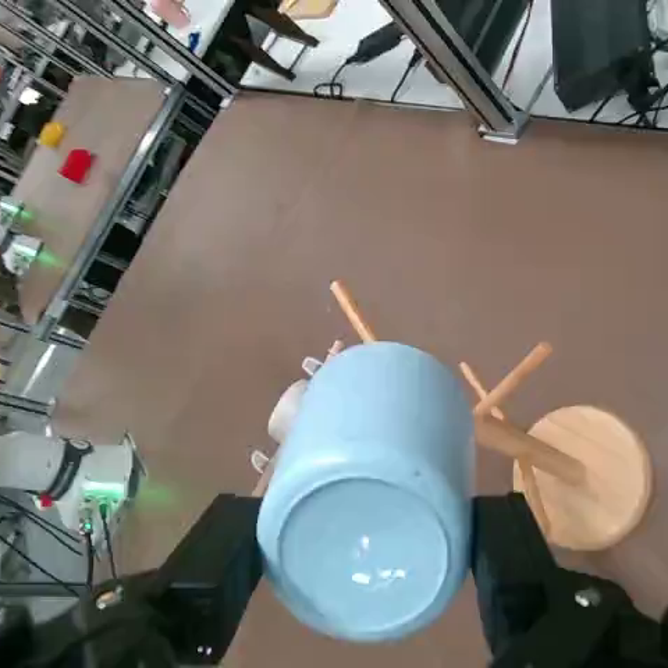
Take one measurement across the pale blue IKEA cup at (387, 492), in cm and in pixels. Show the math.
True size ≈ 4.6 cm
Opposite edges: (268, 485), (471, 497)
Apparent size = √((471 − 268)² + (497 − 485)²) = 203 px
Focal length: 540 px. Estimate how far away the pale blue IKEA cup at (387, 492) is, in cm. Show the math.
Depth = focal length × true size / apparent size = 540 × 4.6 / 203 = 12.2 cm
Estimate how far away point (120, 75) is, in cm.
306.2
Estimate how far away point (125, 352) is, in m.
1.51
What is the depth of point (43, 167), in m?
3.58
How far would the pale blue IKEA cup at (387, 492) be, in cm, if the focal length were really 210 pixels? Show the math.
Depth = focal length × true size / apparent size = 210 × 4.6 / 203 = 4.8 cm
